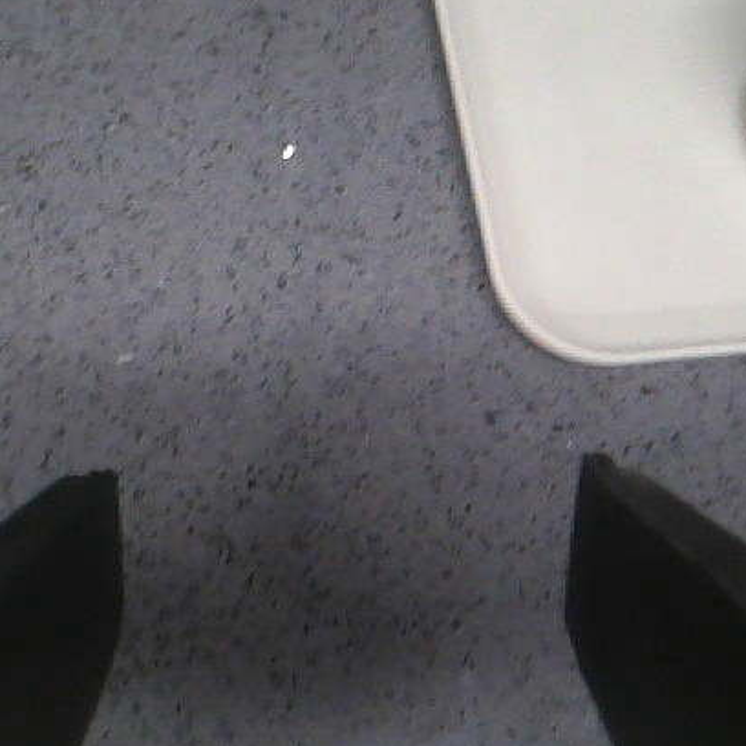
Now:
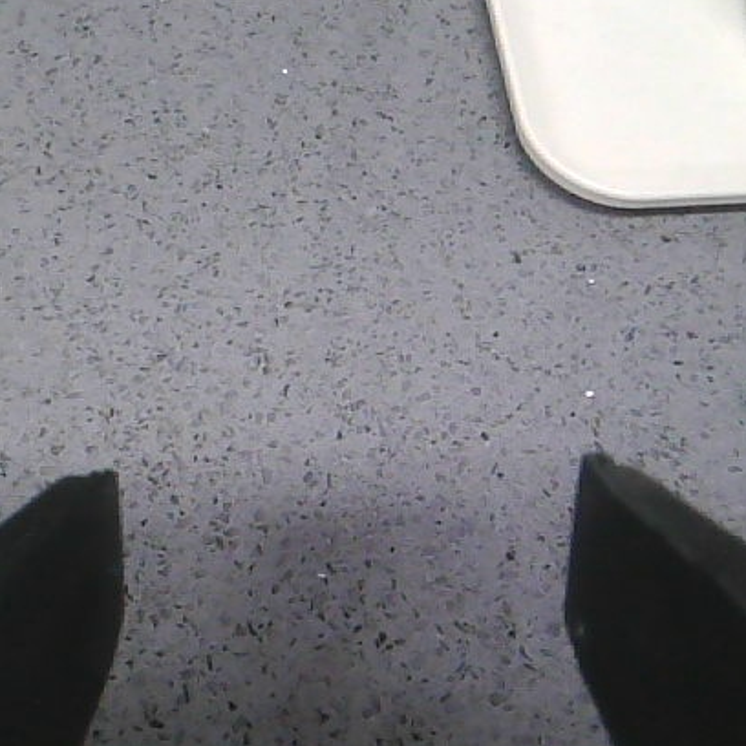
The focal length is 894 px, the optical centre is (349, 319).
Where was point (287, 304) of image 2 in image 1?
[249, 487]
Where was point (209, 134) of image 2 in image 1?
[164, 289]
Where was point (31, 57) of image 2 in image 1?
out of view
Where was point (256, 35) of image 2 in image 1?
[214, 168]
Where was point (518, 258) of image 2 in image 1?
[491, 419]
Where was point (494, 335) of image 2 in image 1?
[465, 513]
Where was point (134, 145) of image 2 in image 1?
[85, 307]
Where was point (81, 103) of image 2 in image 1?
[27, 259]
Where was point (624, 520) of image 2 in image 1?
on the gripper
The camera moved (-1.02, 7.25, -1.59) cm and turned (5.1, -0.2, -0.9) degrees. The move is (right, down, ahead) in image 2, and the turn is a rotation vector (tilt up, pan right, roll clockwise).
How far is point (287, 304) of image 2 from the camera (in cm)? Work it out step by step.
In image 1: (249, 487)
Lens distortion: small
Without the rotation = (249, 487) rotated by (-5.1, 0.2, 0.9) degrees = (247, 569)
Parallax in y = 569 - 304 = 265 px
Pixels from centre = 569 - 319 = 250 px
Depth = (focal length * move down - pixels from centre * move ahead) / parallax = (894 * 7.25 - 250 * (-1.59)) / 265 = (6481.5 - (-397.5)) / 265 = 6879 / 265 = 26.0 cm
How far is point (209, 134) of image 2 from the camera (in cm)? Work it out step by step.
In image 1: (164, 289)
Lens distortion: small
Without the rotation = (164, 289) rotated by (-5.1, 0.2, 0.9) degrees = (167, 366)
Parallax in y = 366 - 134 = 232 px
Pixels from centre = 366 - 319 = 47 px
Depth = (focal length * move down - pixels from centre * move ahead) / parallax = (894 * 7.25 - 47 * (-1.59)) / 232 = (6481.5 - (-74.73)) / 232 = 6556.23 / 232 = 28.3 cm
